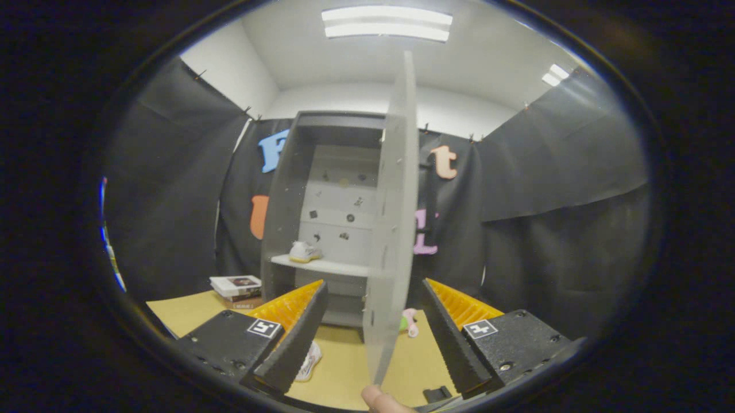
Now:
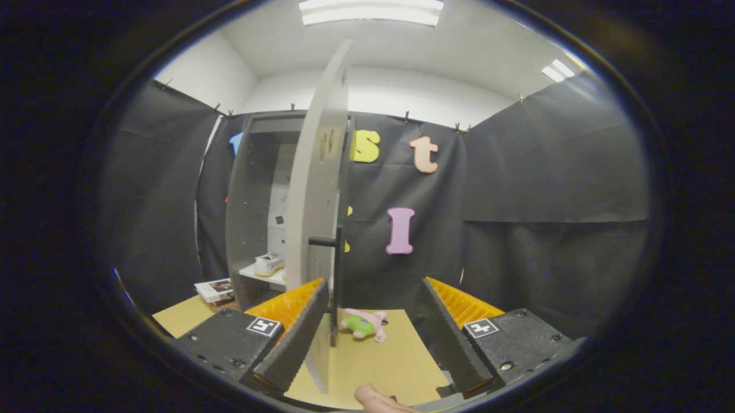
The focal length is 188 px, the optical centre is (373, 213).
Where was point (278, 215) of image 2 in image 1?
[312, 210]
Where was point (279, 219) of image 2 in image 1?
[313, 213]
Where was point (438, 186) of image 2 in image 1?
[458, 191]
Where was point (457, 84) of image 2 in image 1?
[467, 99]
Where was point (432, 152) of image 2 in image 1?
[451, 160]
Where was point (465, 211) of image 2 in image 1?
[483, 213]
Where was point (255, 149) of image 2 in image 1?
[300, 142]
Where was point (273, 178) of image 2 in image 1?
[308, 174]
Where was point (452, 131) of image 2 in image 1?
[467, 141]
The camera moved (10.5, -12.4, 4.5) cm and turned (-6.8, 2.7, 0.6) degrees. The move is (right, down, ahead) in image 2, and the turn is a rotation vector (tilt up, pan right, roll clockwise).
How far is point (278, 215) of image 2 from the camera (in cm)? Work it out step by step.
Same point in image 1: (312, 210)
Lens distortion: too large to triangulate
Estimated depth ≈ 76.1 cm
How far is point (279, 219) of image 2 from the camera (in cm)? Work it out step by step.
Same point in image 1: (313, 213)
Lens distortion: too large to triangulate
Estimated depth ≈ 76.1 cm
